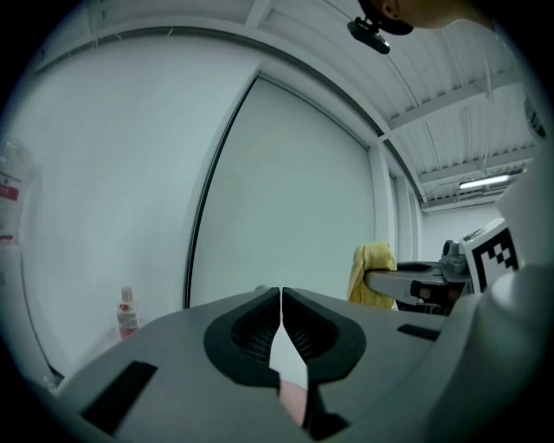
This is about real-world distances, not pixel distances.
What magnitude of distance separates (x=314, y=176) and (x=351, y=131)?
1.073 metres

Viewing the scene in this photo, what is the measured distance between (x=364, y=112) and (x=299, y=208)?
1585 millimetres

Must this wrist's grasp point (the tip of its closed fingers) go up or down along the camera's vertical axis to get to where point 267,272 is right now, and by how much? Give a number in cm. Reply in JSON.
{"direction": "down", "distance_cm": 20.7}

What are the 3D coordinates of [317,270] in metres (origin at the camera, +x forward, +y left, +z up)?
(0.819, -0.255, -0.316)

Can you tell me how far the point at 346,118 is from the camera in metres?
1.135

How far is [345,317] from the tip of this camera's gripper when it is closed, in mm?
63

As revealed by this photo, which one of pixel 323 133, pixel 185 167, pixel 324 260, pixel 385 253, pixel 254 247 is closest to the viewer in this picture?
pixel 385 253

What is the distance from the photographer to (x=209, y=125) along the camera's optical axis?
44.3cm

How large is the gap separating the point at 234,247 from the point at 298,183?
545 millimetres

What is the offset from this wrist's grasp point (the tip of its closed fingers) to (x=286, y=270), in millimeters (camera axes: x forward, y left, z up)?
(603, -33, -216)

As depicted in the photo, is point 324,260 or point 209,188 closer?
point 209,188

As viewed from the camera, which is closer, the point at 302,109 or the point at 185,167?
the point at 185,167

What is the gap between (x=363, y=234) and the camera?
1141 millimetres

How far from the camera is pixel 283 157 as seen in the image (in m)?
0.789

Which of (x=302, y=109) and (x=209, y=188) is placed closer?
(x=209, y=188)

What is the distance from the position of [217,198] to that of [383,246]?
637mm

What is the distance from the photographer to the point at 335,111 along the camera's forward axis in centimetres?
108.4

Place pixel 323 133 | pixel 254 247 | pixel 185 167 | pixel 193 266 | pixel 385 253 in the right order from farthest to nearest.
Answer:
pixel 323 133
pixel 254 247
pixel 193 266
pixel 185 167
pixel 385 253

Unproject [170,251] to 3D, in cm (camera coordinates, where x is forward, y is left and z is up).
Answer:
(35.3, 35.8, -9.4)

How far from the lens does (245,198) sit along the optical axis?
65.2cm

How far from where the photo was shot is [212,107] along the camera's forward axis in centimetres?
45.1

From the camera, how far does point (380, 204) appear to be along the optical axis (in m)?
1.267

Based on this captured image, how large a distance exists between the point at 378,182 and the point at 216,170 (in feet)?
5.514

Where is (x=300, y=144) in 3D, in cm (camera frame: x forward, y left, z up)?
(87.4, -16.3, 58.4)

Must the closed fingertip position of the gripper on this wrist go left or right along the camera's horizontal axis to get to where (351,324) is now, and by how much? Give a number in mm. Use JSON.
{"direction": "right", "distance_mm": 25}

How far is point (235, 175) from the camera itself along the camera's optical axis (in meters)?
0.640

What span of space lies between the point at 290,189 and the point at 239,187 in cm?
31.0
